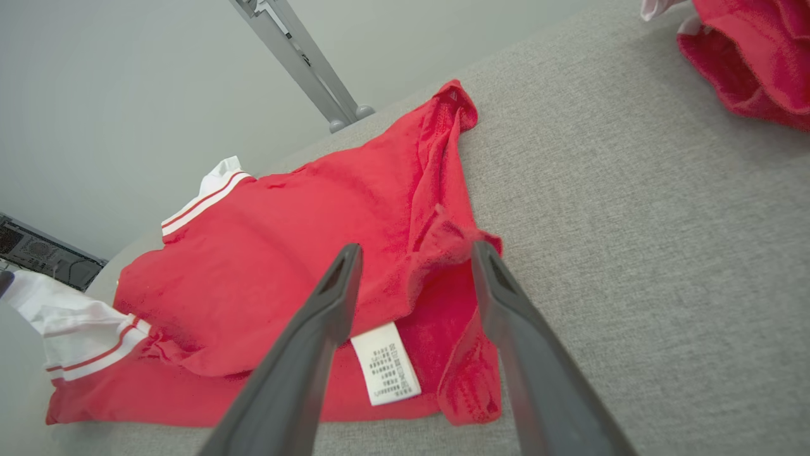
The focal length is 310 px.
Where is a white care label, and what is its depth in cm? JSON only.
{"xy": [384, 363], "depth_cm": 14.5}
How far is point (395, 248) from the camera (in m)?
0.197
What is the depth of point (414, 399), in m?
0.142
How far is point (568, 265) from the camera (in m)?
0.150
